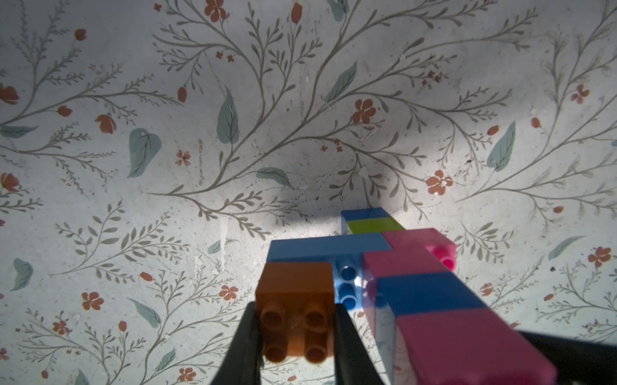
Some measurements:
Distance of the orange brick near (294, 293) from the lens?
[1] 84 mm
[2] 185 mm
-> [1] 84 mm
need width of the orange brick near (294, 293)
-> 30 mm
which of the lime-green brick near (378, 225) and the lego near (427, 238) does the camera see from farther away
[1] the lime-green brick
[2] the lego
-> [1] the lime-green brick
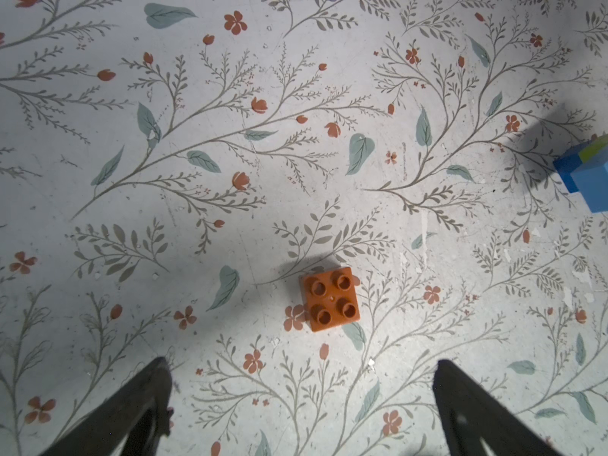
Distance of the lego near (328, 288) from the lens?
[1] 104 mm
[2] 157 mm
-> [2] 157 mm
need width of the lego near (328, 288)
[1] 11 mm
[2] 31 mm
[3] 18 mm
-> [2] 31 mm
